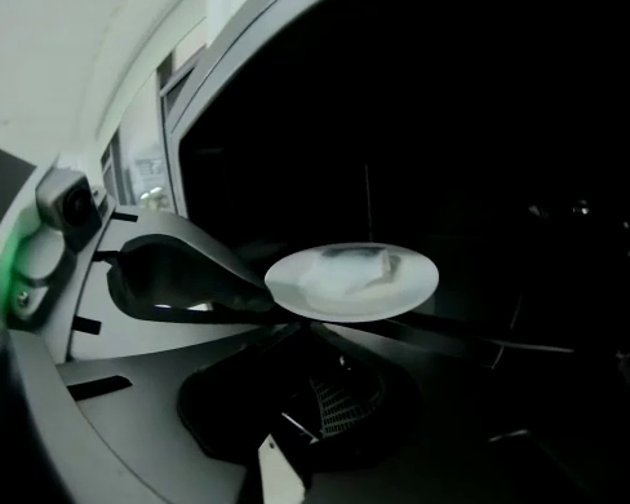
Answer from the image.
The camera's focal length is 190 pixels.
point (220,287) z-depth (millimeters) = 116
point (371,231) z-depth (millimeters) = 367
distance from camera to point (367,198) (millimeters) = 345
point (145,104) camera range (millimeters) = 1038
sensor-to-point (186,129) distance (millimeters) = 101
